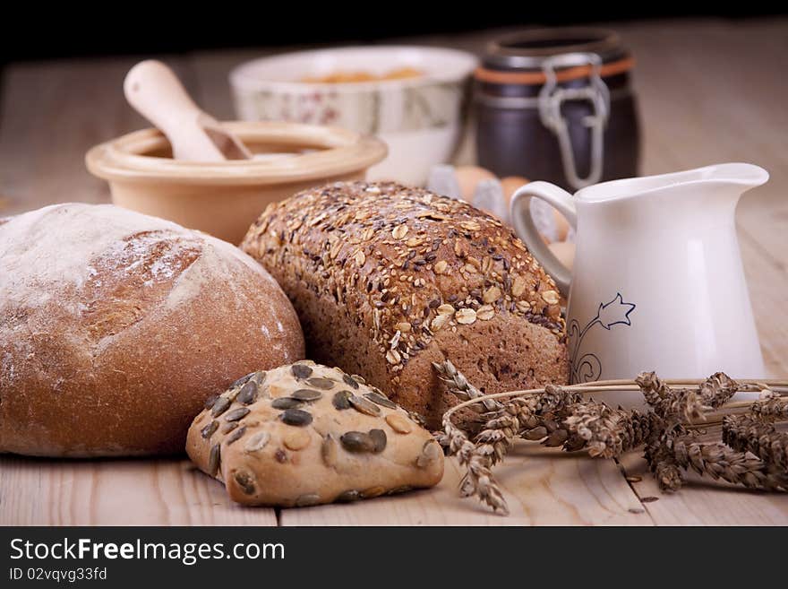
What width must the gripper clear to close on the white ceramic pitcher?
Answer:
11.8 centimeters.
How wide should I open the fingers to get around the multigrain seeded bread loaf @ 411,290?
Answer:
8.3 centimeters.
teleop here, will the dark ceramic jar fit between the pads at 5 centimeters open?
Answer:
No.
Quick question, how long is the ceramic mortar bowl @ 230,181?
Answer:
14.9 centimeters.
The length of the patterned ceramic bowl @ 366,103 is what?
Answer:
16.3 centimeters.
What's the straight distance from the multigrain seeded bread loaf @ 411,290 over to the dark ceramic jar @ 557,108?
Answer:
46.2 centimeters.
What distance separates the white ceramic pitcher from the camera?
Answer:
75.5 centimeters.
